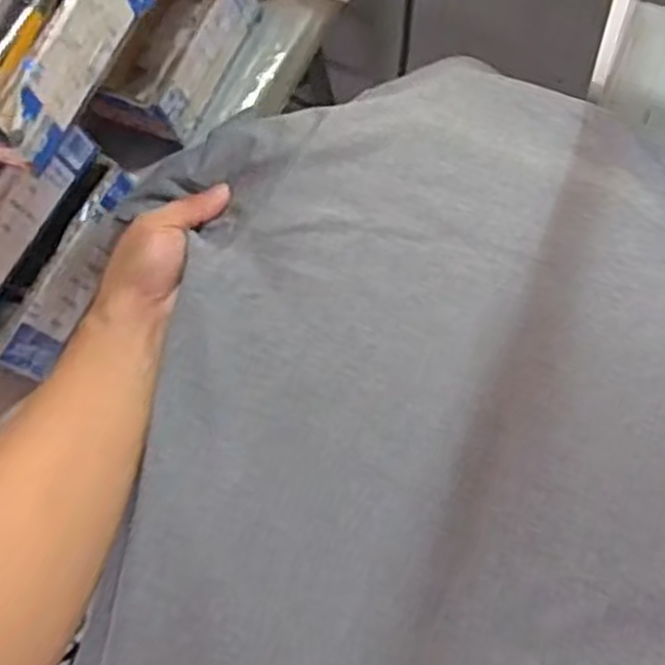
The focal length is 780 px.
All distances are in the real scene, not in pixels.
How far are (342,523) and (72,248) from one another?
11.33 inches

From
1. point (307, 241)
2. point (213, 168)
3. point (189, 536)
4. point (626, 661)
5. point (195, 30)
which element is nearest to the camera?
point (626, 661)

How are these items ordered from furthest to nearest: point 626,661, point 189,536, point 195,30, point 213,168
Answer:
1. point 195,30
2. point 213,168
3. point 189,536
4. point 626,661

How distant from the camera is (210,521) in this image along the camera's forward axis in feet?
1.517

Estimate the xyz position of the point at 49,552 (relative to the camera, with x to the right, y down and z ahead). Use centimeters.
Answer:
(-12.7, 9.8, 42.0)

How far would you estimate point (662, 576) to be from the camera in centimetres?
41.8

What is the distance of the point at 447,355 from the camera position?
463mm

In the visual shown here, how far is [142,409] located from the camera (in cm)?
49.6

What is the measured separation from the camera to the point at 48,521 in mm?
429

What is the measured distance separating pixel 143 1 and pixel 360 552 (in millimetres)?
376

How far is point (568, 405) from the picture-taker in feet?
1.465

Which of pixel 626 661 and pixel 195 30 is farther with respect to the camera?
pixel 195 30

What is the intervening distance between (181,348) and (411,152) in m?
0.188

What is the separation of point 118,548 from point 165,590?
3.5 cm

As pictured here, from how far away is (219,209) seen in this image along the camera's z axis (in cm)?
55.4

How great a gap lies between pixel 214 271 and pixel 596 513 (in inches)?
10.76

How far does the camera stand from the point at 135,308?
51.7 cm

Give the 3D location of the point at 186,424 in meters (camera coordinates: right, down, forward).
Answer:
(-0.079, 0.048, 0.484)

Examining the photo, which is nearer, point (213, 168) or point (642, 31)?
point (213, 168)

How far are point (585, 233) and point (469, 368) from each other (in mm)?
113

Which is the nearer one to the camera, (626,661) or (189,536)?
(626,661)

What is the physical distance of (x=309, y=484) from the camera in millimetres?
459

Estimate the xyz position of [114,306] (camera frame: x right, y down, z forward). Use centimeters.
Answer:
(-12.9, -2.0, 51.4)
